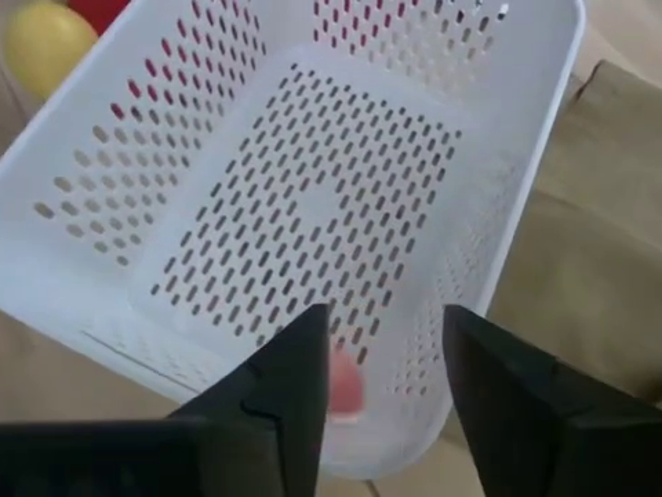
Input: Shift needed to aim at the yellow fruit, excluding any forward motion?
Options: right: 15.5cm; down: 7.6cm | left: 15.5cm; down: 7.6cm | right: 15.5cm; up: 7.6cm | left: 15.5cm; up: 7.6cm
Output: left: 15.5cm; up: 7.6cm
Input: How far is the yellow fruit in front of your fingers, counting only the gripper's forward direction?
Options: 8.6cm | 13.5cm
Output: 13.5cm
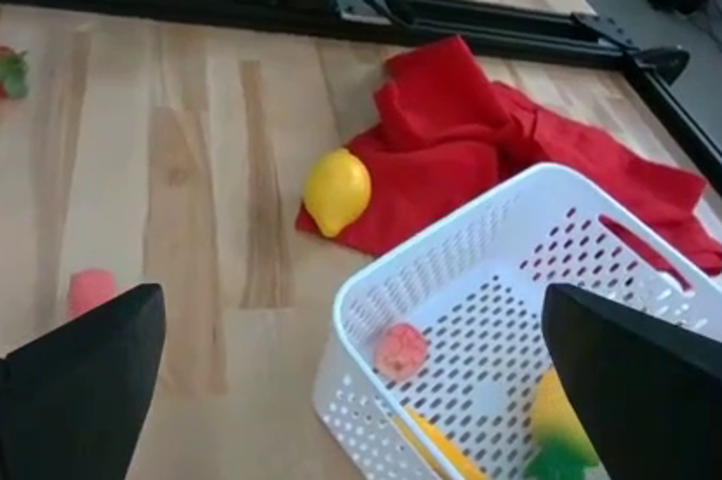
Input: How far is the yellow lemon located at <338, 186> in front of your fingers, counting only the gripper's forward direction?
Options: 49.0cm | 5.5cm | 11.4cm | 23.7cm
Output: 23.7cm
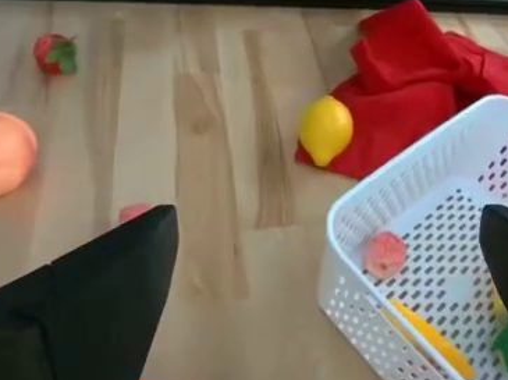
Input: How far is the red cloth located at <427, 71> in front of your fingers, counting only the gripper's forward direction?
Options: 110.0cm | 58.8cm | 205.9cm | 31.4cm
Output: 31.4cm
